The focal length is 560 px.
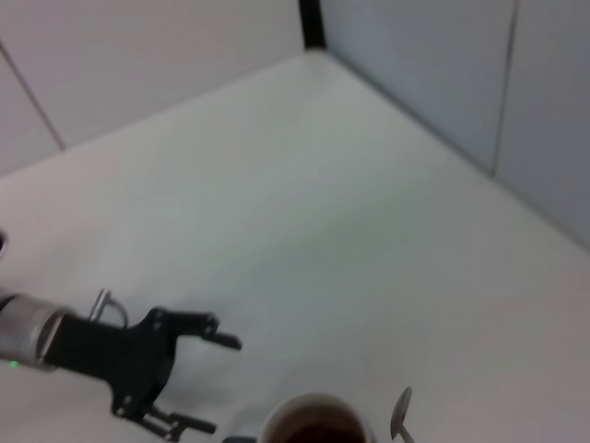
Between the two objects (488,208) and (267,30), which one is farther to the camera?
(267,30)

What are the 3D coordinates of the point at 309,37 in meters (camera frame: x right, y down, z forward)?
(0.013, -0.293, 0.886)

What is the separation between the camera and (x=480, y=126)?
0.621 meters

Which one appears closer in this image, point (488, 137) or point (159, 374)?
point (159, 374)

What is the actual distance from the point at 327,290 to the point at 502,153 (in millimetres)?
242

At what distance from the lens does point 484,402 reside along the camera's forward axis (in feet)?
1.559

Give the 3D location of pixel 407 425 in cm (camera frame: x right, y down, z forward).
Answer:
(8.9, 17.0, 47.2)

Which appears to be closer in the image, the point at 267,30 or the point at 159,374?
the point at 159,374

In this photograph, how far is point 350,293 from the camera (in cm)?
56.5

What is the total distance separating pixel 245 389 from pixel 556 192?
35.9 cm

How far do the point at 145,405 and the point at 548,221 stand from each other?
0.436 metres

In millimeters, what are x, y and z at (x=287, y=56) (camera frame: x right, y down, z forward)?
(-22, -263, 890)

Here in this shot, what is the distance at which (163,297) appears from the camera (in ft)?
1.951

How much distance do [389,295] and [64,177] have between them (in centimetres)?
46.8

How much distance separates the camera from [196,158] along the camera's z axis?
744 mm

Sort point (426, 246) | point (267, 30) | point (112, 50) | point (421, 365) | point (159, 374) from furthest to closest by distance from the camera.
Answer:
point (267, 30), point (112, 50), point (426, 246), point (421, 365), point (159, 374)

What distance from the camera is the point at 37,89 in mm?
726

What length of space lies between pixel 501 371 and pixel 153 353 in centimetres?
29.6

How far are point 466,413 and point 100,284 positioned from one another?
39.8 centimetres

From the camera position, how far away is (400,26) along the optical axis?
2.202 ft

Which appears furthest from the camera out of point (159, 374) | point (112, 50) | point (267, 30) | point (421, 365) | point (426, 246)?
point (267, 30)

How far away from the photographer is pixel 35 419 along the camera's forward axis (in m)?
0.522

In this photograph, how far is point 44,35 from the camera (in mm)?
689
